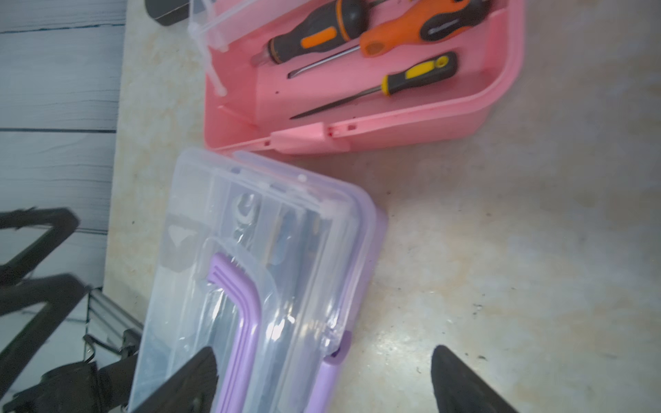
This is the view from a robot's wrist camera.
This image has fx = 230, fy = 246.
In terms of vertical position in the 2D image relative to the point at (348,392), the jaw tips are further up.
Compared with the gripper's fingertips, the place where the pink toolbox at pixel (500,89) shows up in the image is higher.
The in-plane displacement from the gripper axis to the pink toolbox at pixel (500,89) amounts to 9.0 centimeters right and 8.8 centimeters up.
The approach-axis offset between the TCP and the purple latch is 3.2 centimeters.
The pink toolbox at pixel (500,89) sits 14.6 centimeters from the gripper's fingertips.
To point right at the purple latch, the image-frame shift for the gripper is down.
